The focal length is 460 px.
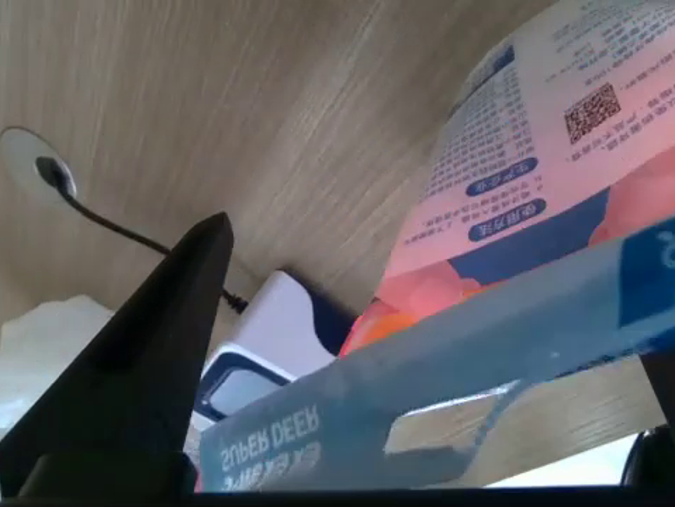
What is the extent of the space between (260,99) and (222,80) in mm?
21

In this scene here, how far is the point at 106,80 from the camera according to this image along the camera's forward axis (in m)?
0.260

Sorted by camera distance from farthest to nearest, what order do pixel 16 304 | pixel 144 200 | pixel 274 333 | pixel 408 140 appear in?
pixel 16 304 → pixel 144 200 → pixel 274 333 → pixel 408 140

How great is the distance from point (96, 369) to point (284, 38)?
16.9 cm

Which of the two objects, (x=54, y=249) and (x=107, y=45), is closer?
(x=107, y=45)

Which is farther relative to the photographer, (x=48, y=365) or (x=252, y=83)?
(x=48, y=365)

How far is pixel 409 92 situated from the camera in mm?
193

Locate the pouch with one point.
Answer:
[585,210]

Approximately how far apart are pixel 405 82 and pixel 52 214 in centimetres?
29.0

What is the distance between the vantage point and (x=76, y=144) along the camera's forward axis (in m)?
0.299

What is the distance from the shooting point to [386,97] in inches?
7.83

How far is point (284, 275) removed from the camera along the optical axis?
272 mm

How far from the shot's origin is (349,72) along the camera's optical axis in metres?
0.199

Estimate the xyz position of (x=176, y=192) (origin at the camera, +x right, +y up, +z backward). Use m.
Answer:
(-0.096, 0.037, -0.287)

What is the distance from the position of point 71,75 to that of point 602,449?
373 mm

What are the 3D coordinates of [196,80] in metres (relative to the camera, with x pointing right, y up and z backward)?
(-0.070, 0.086, -0.235)

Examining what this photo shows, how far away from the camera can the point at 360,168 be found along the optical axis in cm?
22.4

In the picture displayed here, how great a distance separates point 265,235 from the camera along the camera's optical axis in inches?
10.86
